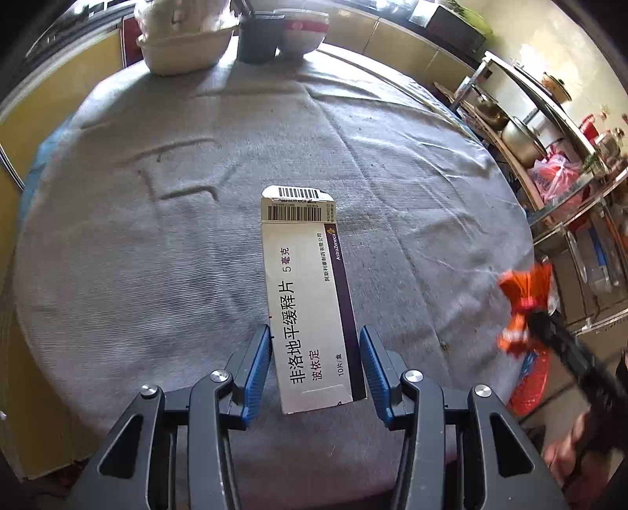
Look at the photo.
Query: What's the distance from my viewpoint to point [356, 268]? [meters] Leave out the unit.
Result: 0.180
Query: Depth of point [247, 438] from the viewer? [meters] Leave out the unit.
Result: 0.116
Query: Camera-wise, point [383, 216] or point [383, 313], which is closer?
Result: point [383, 313]
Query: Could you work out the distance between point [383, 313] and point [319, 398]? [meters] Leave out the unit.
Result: 0.088
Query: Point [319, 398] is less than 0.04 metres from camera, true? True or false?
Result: False
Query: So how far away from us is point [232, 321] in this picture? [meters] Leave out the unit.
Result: 0.142
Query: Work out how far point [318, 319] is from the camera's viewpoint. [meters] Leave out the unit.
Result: 0.119
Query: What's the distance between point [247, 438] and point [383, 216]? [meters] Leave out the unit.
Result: 0.205
